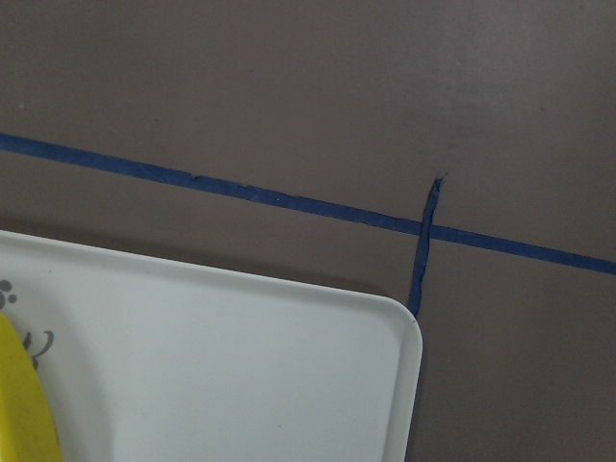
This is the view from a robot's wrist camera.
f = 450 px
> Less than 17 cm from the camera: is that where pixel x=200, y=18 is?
no
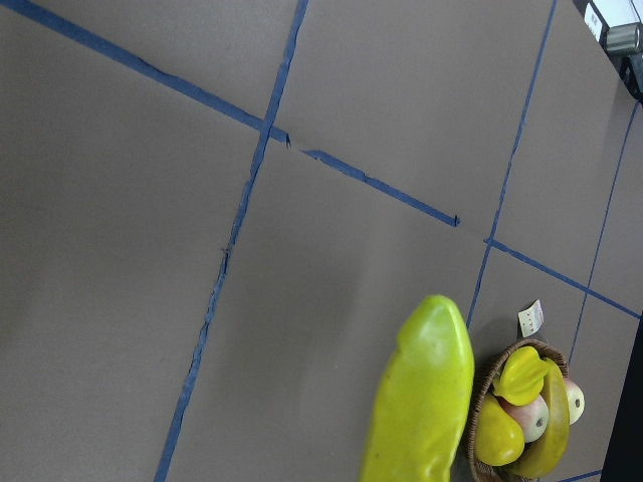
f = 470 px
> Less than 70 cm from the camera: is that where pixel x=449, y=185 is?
yes
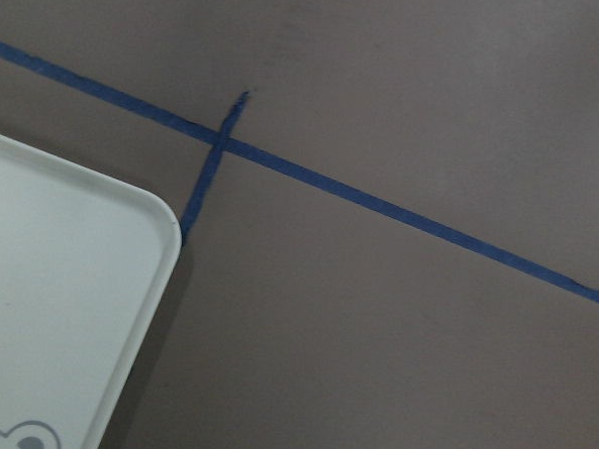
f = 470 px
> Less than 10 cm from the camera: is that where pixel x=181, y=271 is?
no
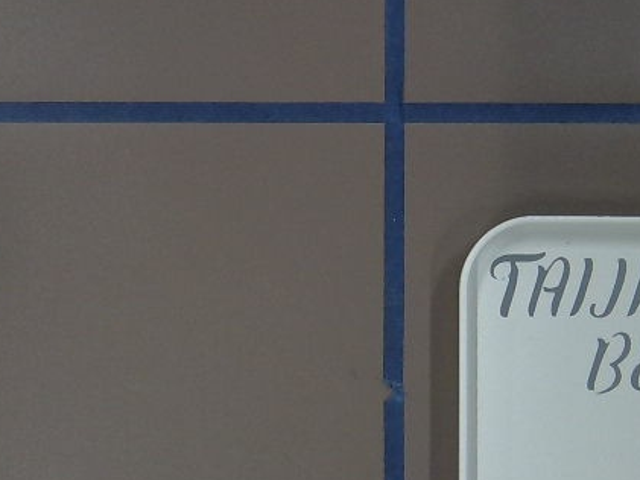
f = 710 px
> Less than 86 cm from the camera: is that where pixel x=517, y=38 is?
yes
